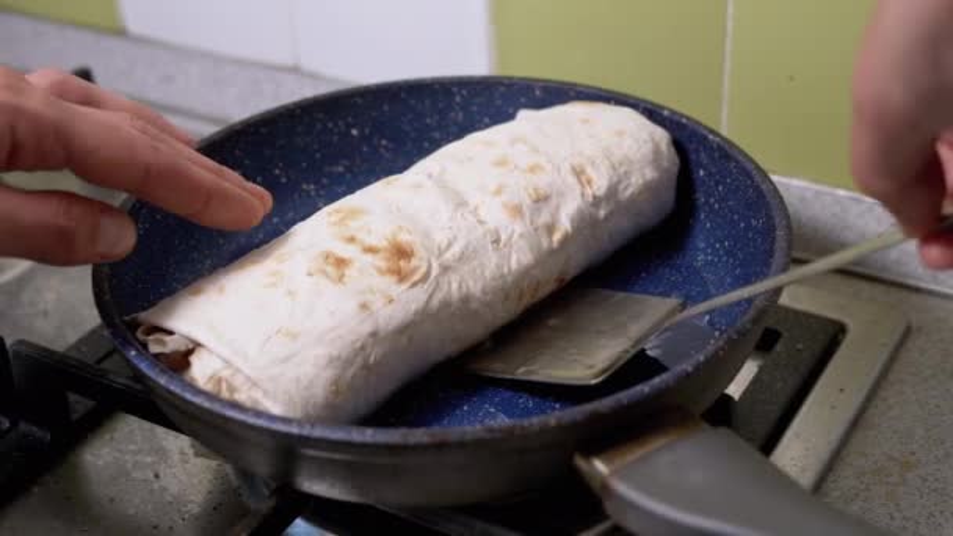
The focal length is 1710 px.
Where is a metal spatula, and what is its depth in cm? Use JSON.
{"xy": [626, 326], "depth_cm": 59.5}
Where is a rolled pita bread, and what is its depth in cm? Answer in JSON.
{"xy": [419, 262], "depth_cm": 58.3}
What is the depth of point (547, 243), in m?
0.61
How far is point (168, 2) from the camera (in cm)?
82.2
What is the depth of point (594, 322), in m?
0.61
